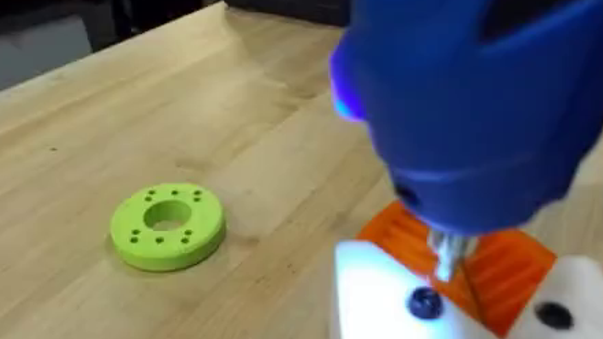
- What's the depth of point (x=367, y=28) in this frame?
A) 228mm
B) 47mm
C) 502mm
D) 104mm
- D
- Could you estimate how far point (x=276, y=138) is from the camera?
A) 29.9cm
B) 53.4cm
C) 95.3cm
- B
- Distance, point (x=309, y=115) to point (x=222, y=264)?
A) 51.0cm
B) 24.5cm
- B
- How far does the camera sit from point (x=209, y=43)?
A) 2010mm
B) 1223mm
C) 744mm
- C
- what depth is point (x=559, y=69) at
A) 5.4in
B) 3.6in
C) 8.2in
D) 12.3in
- B
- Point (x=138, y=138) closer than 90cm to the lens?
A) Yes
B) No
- A
